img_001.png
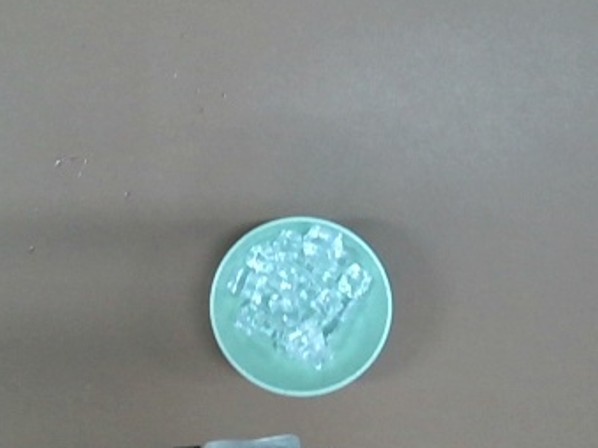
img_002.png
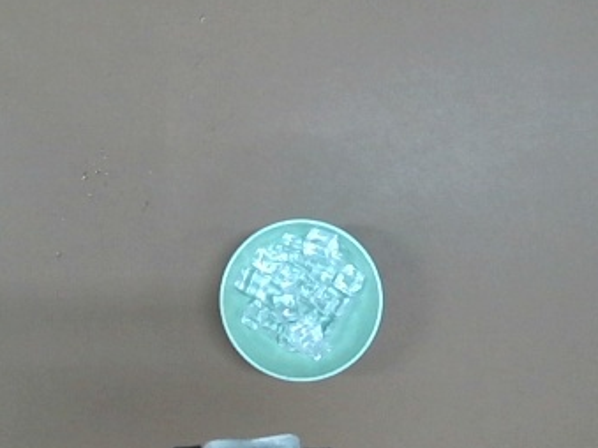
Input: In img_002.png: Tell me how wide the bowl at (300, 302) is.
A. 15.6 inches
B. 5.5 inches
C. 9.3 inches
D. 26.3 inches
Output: B
